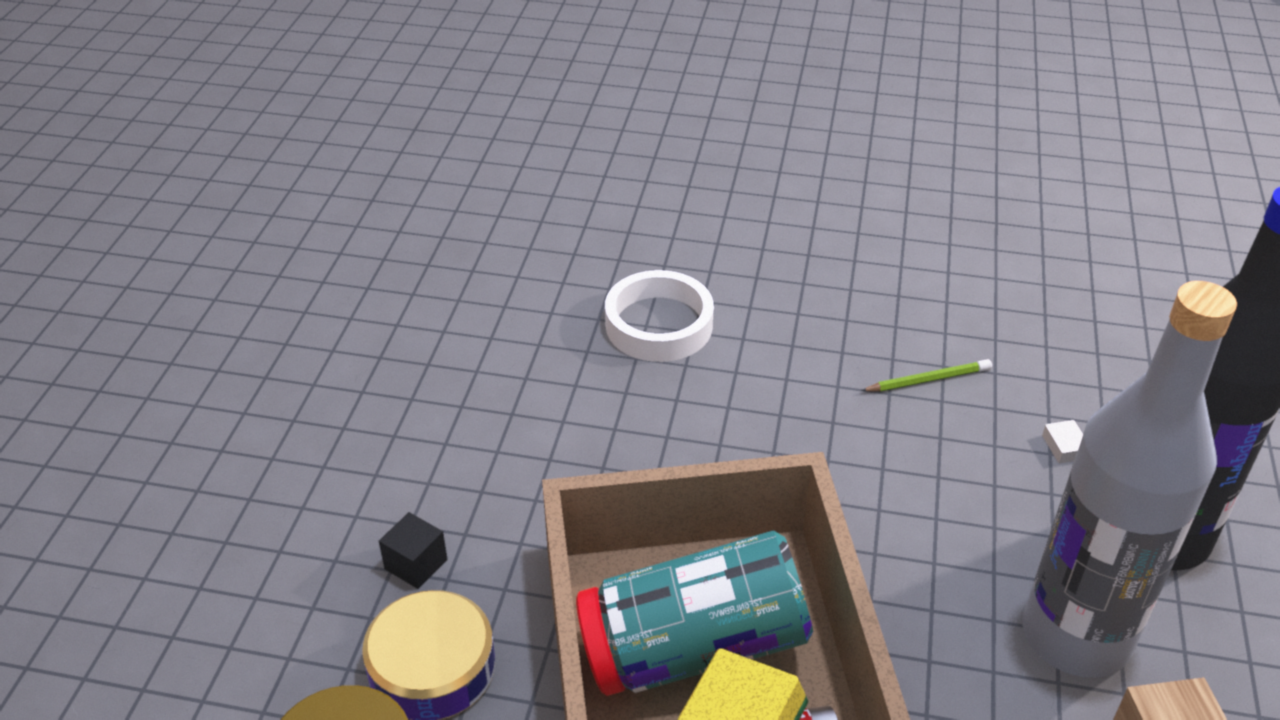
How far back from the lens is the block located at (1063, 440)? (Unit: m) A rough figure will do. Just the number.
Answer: 1.02
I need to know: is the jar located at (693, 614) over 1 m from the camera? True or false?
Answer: False
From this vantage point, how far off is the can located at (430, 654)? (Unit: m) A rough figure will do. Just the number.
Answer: 0.85
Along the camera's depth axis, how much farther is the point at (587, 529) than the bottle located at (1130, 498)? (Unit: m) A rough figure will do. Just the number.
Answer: 0.17
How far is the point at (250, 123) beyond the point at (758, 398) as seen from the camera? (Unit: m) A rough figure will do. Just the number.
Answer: 0.30
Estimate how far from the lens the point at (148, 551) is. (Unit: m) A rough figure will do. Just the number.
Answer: 0.95
